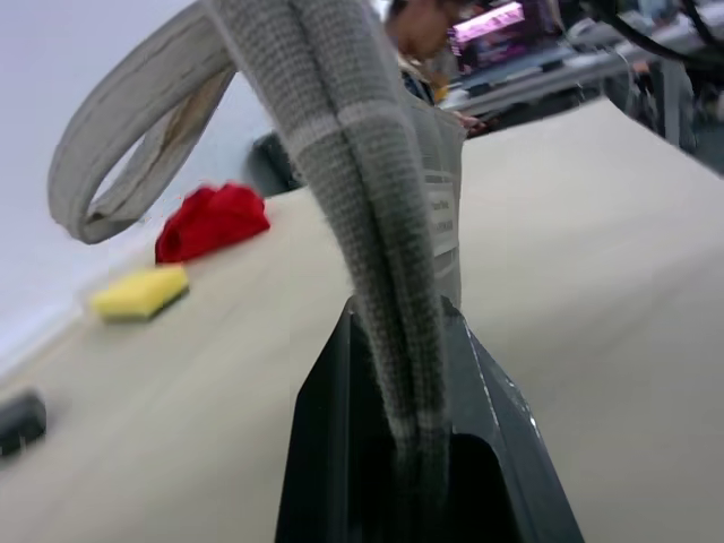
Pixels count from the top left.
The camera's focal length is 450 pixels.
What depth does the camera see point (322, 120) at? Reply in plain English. From the look of it, point (322, 120) is 54mm from the camera.
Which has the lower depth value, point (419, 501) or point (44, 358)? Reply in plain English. Depth-wise, of point (419, 501) and point (44, 358), the nearer is point (419, 501).
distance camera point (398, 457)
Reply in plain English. Relative to the camera, point (398, 457) sits at a depth of 61mm.
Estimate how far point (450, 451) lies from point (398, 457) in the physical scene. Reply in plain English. The vector from point (398, 457) to point (450, 451) has a length of 7mm.
